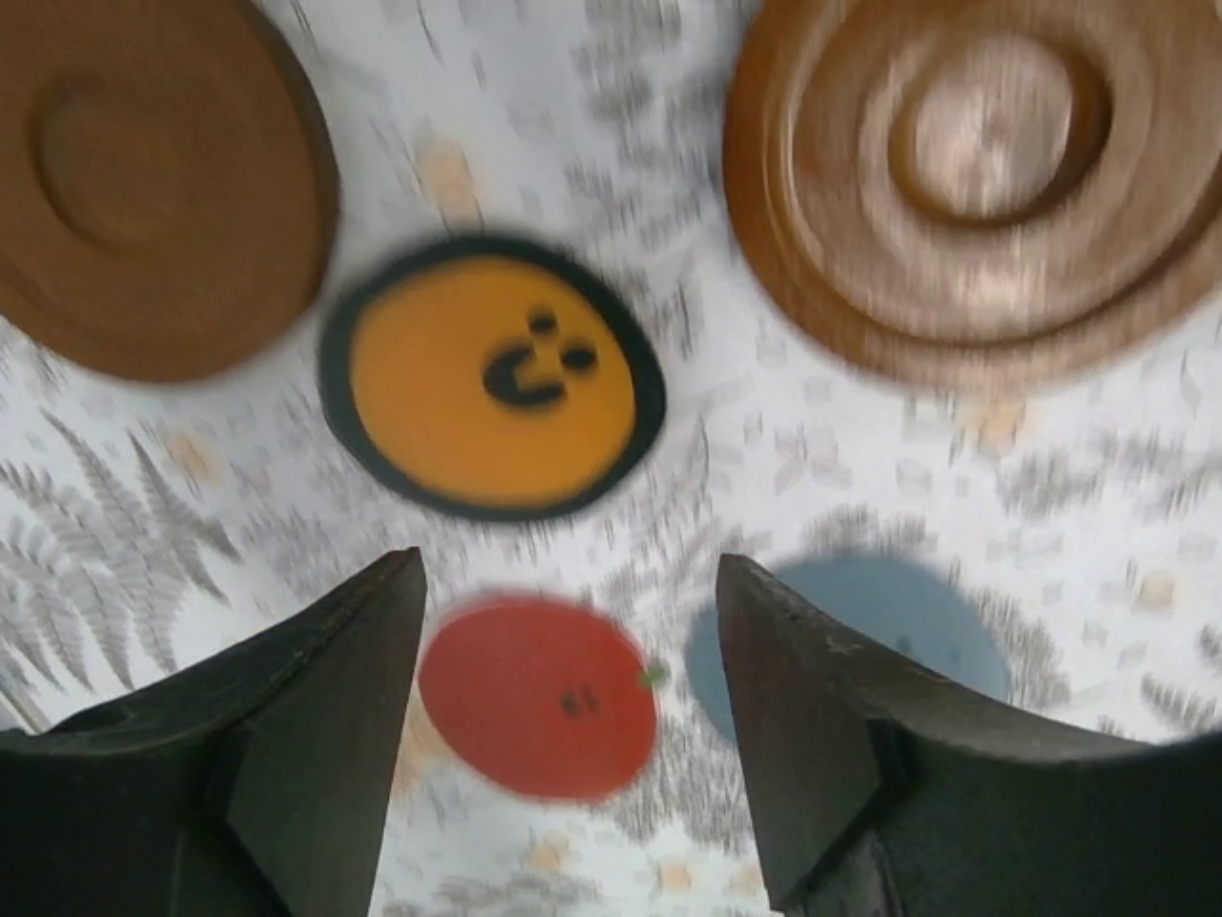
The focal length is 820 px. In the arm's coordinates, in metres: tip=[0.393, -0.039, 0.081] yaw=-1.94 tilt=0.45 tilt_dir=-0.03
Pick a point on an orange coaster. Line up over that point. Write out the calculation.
Orange coaster: at (493, 381)
Spot straight below the gripper: (613, 423)
Error right in the picture ≈ -0.031 m
Error up in the picture ≈ 0.009 m
Picture right, in the arm's axes = (cos(yaw), sin(yaw)) = (cos(-1.94), sin(-1.94)) = (-0.361, -0.933)
Picture up, in the arm's axes = (-sin(yaw), cos(yaw)) = (0.933, -0.361)
Move = error right * picture right + error up * picture up = -0.031 * (-0.361, -0.933) + 0.009 * (0.933, -0.361) = (0.020, 0.026) m
Target = tip + move = (0.393, -0.039) + (0.020, 0.026) = (0.413, -0.013) m
Length of the move = sqrt(0.020^2 + 0.026^2) = 0.033 m
Lined up before the move (within 0.02 m)? 0.033 >= 0.02, so no
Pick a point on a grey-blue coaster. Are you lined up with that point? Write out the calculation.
Grey-blue coaster: at (881, 593)
Spot straight below the gripper: (613, 423)
Error right in the picture ≈ 0.074 m
Error up in the picture ≈ -0.044 m
Picture right, in the arm's axes = (cos(yaw), sin(yaw)) = (cos(-1.94), sin(-1.94)) = (-0.361, -0.933)
Picture up, in the arm's axes = (-sin(yaw), cos(yaw)) = (0.933, -0.361)
Move = error right * picture right + error up * picture up = 0.074 * (-0.361, -0.933) + (-0.044) * (0.933, -0.361) = (-0.068, -0.053) m
Target = tip + move = (0.393, -0.039) + (-0.068, -0.053) = (0.325, -0.092) m
Length of the move = sqrt((-0.068)^2 + (-0.053)^2) = 0.086 m
Lined up (within 0.02 m)? 0.086 >= 0.02, so no
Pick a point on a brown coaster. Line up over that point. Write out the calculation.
Brown coaster: at (111, 132)
Spot straight below the gripper: (613, 423)
Error right in the picture ≈ -0.121 m
Error up in the picture ≈ 0.069 m
Picture right, in the arm's axes = (cos(yaw), sin(yaw)) = (cos(-1.94), sin(-1.94)) = (-0.361, -0.933)
Picture up, in the arm's axes = (-sin(yaw), cos(yaw)) = (0.933, -0.361)
Move = error right * picture right + error up * picture up = -0.121 * (-0.361, -0.933) + 0.069 * (0.933, -0.361) = (0.108, 0.088) m
Target = tip + move = (0.393, -0.039) + (0.108, 0.088) = (0.501, 0.049) m
Length of the move = sqrt(0.108^2 + 0.088^2) = 0.139 m
Lined up before the move (within 0.02 m)? 0.139 >= 0.02, so no
